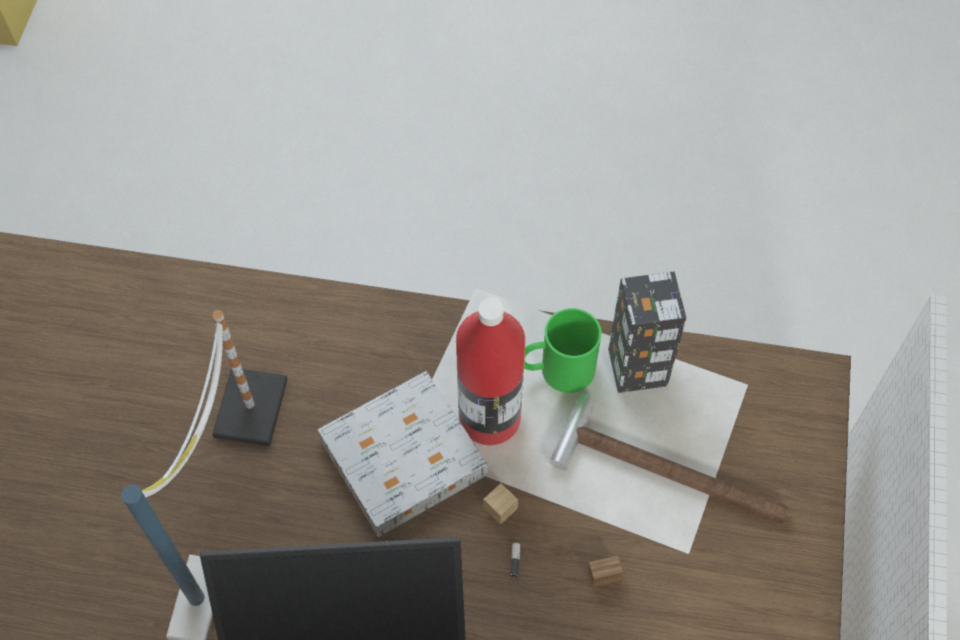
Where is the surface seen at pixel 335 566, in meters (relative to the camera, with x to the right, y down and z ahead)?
(-0.175, 0.298, 1.614)

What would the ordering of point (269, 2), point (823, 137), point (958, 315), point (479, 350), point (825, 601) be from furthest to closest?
point (269, 2), point (823, 137), point (958, 315), point (825, 601), point (479, 350)

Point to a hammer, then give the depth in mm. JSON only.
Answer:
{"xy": [653, 463], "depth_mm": 1821}

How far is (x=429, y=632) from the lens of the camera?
169.5 cm

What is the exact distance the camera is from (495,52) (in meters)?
2.984

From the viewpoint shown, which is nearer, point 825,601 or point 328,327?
point 825,601

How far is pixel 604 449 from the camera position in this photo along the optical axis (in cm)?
183.7

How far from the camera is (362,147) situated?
9.377 ft

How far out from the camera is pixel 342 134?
9.432 feet

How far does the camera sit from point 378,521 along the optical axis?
5.795 feet

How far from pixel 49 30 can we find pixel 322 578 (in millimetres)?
1867

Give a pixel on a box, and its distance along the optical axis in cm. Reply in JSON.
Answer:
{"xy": [646, 331], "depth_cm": 174.4}

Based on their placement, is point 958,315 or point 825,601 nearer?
point 825,601

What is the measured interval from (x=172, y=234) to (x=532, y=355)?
1111 mm

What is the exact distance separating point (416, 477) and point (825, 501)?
1.832ft

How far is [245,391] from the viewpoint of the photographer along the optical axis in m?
1.828

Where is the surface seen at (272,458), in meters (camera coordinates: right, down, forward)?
(-0.288, 0.192, 1.853)

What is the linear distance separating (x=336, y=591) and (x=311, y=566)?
0.053 m

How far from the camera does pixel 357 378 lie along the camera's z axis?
191.3 centimetres
